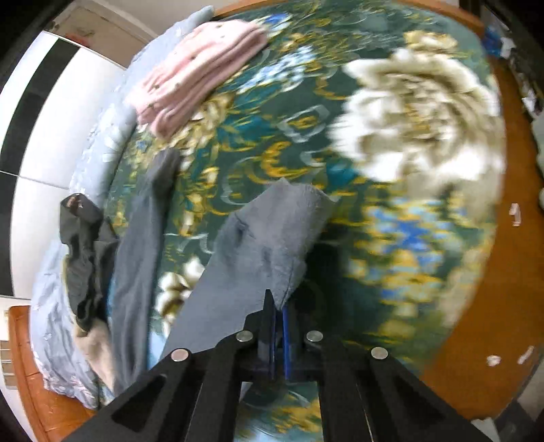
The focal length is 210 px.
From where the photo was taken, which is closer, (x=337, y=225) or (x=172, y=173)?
(x=337, y=225)

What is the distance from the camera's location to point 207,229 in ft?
0.869

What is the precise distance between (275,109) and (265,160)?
81 mm

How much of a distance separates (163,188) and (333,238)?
277 millimetres

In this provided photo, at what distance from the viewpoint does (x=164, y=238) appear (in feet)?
1.006

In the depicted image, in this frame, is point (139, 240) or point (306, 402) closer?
point (306, 402)

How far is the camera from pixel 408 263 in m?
0.166

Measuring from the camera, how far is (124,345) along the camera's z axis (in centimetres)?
30.7

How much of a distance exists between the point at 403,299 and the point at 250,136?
0.870 ft

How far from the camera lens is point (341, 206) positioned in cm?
20.0

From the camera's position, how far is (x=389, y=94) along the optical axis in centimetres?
18.6

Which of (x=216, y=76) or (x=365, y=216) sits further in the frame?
(x=216, y=76)

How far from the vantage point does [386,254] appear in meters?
0.177

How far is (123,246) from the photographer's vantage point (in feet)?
1.132

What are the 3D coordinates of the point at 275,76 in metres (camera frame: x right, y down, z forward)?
(0.000, -0.246, 0.260)

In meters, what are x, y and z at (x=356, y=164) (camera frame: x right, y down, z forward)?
(0.084, -0.073, 0.198)

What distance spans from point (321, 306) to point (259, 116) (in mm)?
253

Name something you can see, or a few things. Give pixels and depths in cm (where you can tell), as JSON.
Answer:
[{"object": "dark crumpled garment", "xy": [85, 255]}, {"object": "folded pink garment", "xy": [200, 67], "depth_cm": 27.5}, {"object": "wooden floor", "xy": [510, 323]}, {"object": "grey sweatpants", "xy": [269, 244]}]
